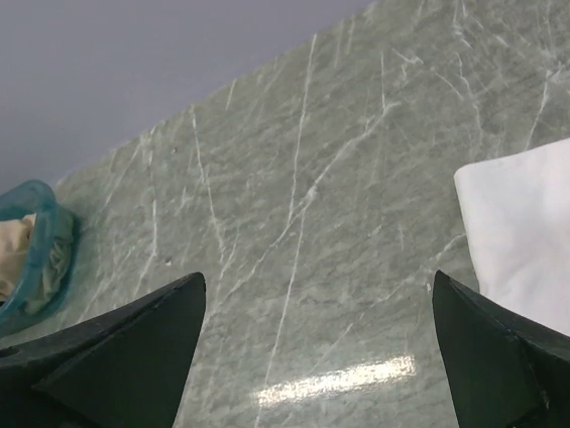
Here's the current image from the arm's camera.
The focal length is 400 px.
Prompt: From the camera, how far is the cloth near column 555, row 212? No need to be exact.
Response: ~13 inches

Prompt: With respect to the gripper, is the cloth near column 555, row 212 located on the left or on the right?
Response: right

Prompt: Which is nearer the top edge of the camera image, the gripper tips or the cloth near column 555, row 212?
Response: the cloth near column 555, row 212

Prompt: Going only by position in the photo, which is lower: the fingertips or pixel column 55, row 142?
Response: the fingertips

